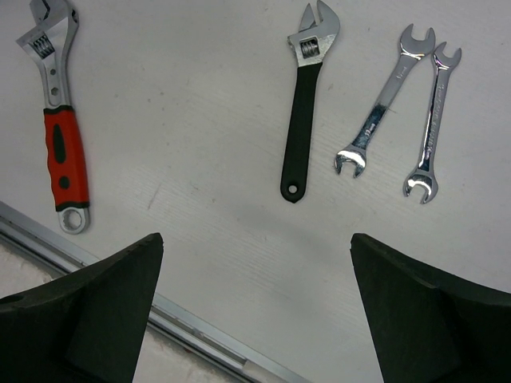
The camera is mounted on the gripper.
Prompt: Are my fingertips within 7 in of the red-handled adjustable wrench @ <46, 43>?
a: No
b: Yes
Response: a

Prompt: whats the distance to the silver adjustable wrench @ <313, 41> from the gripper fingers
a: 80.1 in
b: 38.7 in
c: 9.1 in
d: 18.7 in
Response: c

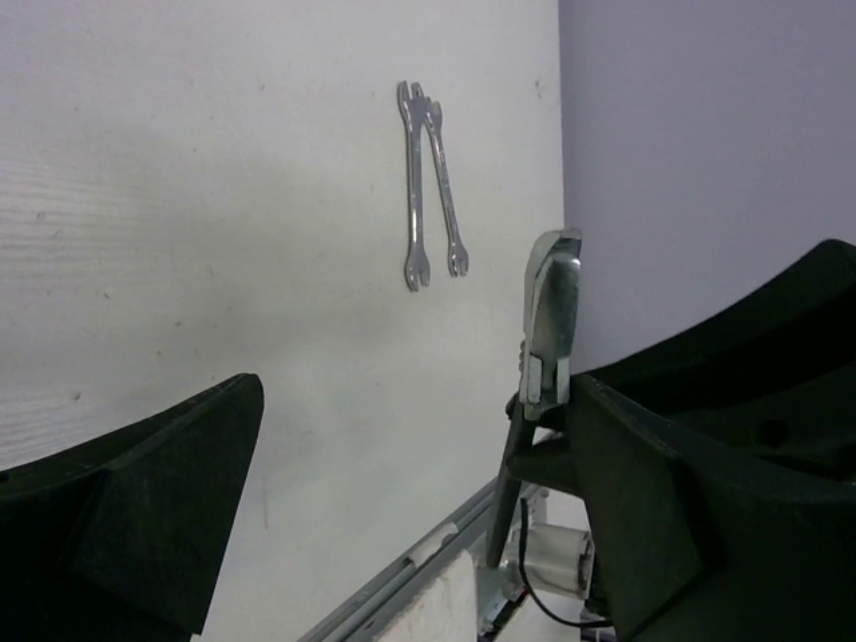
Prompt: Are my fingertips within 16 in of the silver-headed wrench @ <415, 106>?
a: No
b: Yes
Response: b

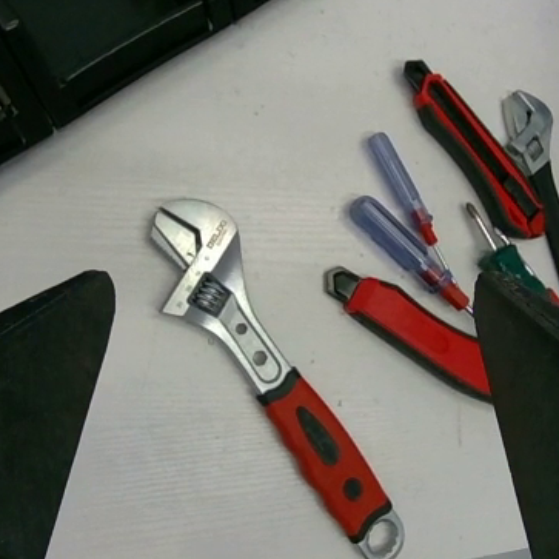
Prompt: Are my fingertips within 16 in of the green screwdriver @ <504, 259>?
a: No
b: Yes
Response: b

